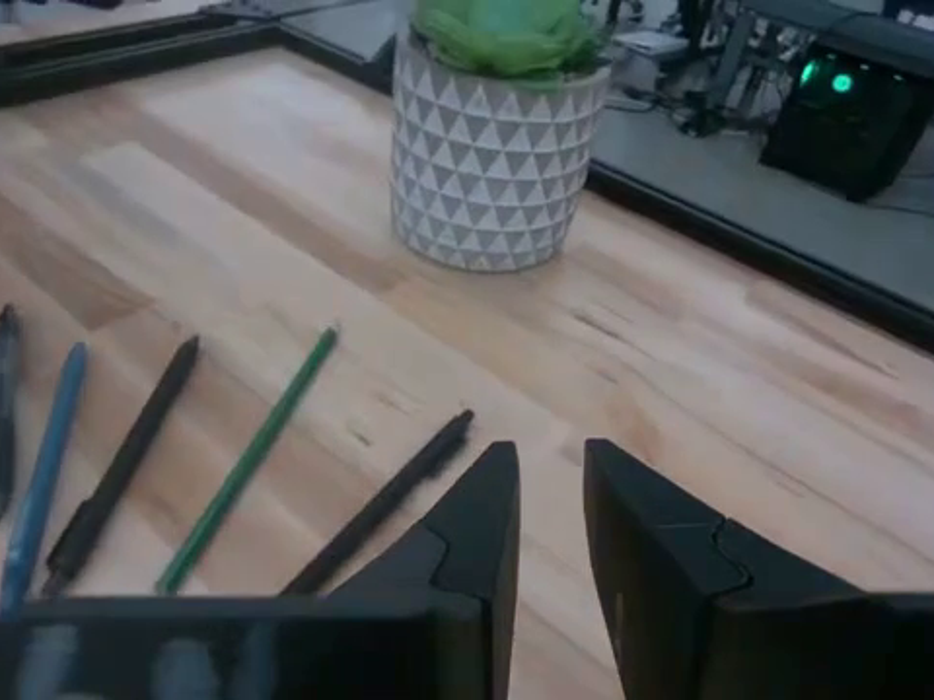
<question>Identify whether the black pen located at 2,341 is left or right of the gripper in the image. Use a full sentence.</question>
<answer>The lateral correction needed for the black pen located at 2,341 is to the left.</answer>
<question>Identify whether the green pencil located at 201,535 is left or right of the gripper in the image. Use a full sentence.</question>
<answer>The lateral correction needed for the green pencil located at 201,535 is to the left.</answer>
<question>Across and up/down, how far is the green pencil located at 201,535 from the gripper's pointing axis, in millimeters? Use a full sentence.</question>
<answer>To center the green pencil located at 201,535 on the tool axis, the gripper moves 132 mm left and 109 mm down.</answer>
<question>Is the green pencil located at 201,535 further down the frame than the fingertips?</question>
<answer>Yes.</answer>
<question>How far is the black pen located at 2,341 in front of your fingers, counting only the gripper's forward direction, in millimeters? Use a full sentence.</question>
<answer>Moving straight along its axis, the tool tip reaches the level of the black pen located at 2,341 after 204 mm.</answer>
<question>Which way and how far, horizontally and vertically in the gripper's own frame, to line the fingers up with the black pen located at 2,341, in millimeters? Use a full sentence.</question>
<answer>The sideways and vertical offset from the gripper's axis to the black pen located at 2,341 is 260 mm left and 52 mm down.</answer>
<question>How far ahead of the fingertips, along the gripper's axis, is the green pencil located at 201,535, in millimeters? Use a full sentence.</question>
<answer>The axial distance from the jaws to the green pencil located at 201,535 is 123 mm.</answer>
